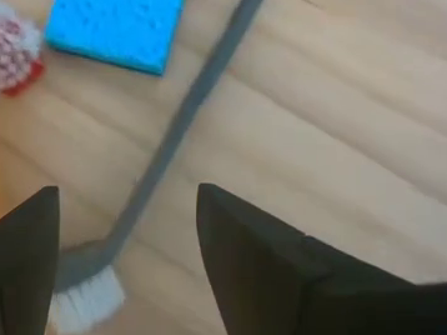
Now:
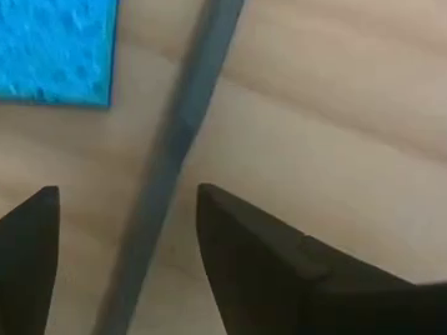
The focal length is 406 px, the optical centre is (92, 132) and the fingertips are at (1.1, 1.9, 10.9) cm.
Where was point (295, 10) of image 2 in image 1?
[272, 43]
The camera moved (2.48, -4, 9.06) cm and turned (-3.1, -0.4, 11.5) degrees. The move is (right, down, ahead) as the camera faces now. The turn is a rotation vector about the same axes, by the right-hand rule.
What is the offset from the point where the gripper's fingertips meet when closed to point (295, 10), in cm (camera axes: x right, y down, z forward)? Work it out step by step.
Match in image 1: (272, 43)
Lens distortion: small
Without the rotation = (272, 43) rotated by (3.1, 0.4, -11.5) degrees = (254, -16)
Shift in x = 254 - 295 = -41 px
Pixels from centre = 254 - 92 = 162 px
Depth = (focal length * move right - pixels from centre * move ahead) / shift = (406 * 2.48 - 162 * 9.06) / (-41) = (1006.88 - 1467.72) / (-41) = -460.84 / (-41) = 11.2 cm
Right of the camera = (x - centre x) * depth / focal length = (295 - 92) * 11.2 / 406 = 5.6 cm
Down from the camera = (y - centre y) * depth / focal length = (10 - 132) * 11.2 / 406 = -3.4 cm
Offset = (right, down, depth) - fingertips = (5.6, -3.4, 11.2) - (1.1, 1.9, 10.9) = (4.5, -5.3, 0.3) cm
If I closed now, would that point be between the fingertips? no
